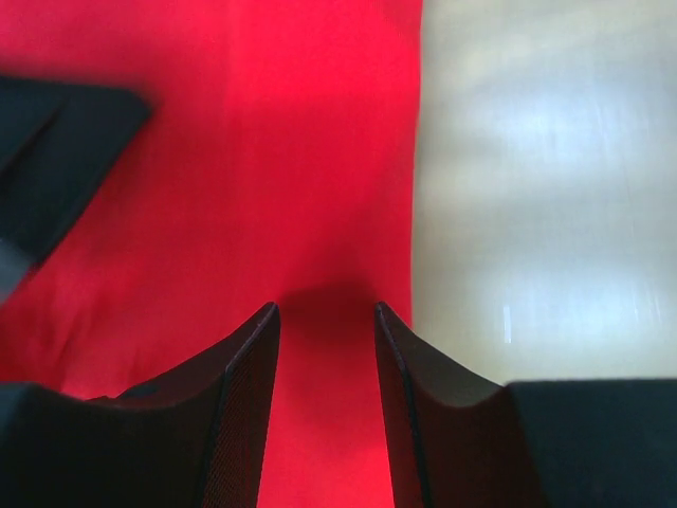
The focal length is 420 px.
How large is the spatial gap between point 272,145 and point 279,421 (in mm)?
112

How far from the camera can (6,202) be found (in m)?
0.12

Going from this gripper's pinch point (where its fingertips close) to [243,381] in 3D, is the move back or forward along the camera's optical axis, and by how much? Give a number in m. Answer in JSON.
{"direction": "back", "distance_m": 0.054}

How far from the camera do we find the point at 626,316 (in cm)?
15.8

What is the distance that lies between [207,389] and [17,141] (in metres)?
0.11

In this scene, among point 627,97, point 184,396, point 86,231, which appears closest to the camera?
point 184,396

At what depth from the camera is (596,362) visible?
16.4 cm

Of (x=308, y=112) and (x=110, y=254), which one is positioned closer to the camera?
(x=308, y=112)

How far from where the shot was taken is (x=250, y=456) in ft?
0.33

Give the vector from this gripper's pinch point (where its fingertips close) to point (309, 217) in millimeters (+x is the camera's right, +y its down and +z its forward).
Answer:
(-6, -35, 12)

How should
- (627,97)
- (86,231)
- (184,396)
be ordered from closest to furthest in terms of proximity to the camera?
(184,396) < (627,97) < (86,231)

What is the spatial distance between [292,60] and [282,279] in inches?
3.28

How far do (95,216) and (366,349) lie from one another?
126 millimetres

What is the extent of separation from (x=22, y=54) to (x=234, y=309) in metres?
0.14

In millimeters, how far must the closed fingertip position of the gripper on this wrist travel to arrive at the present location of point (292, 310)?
23

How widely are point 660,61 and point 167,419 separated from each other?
17.7cm

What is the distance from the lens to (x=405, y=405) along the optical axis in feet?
0.25

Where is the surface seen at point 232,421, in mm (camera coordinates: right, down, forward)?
(-23, 34, 86)

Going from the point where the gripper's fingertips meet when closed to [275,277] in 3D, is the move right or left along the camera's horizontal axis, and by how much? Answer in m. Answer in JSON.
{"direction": "left", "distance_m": 0.020}

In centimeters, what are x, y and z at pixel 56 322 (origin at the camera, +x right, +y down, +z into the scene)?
(-12.8, 3.0, 18.5)

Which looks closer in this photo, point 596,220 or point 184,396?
point 184,396

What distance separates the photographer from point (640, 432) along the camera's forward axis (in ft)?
0.10

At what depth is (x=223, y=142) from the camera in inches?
6.42

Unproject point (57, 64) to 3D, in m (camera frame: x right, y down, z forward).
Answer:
(-0.115, -0.078, 0.167)

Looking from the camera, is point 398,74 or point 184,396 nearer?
point 184,396

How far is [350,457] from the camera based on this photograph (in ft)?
0.55

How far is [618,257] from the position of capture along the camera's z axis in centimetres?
15.4
